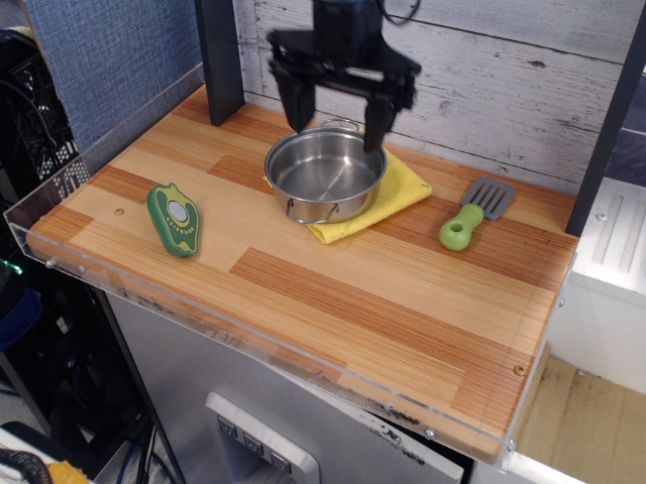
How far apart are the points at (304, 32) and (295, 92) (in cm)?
3.8
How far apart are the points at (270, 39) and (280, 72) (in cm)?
2.1
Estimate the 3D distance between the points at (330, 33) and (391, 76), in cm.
4.7
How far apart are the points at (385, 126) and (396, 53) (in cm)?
4.5
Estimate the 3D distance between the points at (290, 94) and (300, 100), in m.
0.010
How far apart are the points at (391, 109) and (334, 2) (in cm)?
7.6
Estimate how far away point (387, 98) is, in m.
0.375
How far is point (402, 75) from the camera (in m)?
0.366
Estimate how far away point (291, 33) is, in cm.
39.4
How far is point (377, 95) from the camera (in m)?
0.377
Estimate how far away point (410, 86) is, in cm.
37.5
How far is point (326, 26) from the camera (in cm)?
35.9
